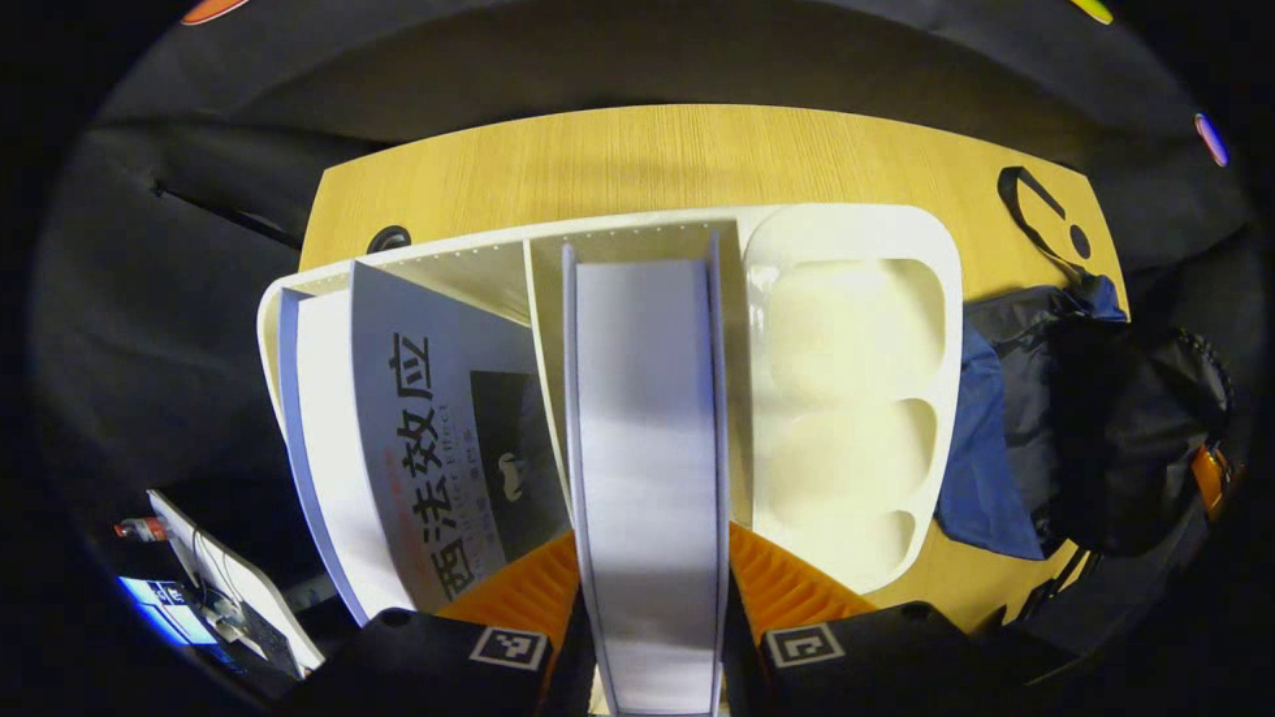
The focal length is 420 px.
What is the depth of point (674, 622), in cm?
9.8
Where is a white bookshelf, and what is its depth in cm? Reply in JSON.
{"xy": [850, 266], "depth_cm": 15.4}
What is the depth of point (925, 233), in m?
0.14
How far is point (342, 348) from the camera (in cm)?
8.6
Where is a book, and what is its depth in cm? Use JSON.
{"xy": [644, 435], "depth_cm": 10.3}
